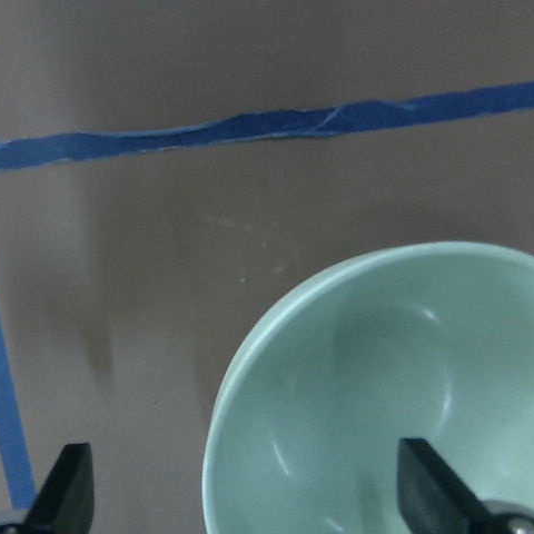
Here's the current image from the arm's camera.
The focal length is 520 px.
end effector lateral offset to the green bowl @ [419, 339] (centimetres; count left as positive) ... -6.8
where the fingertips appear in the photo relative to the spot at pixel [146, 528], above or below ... above
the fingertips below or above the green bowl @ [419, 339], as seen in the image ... below
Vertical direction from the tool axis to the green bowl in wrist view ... up
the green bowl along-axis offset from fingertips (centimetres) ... 3.4
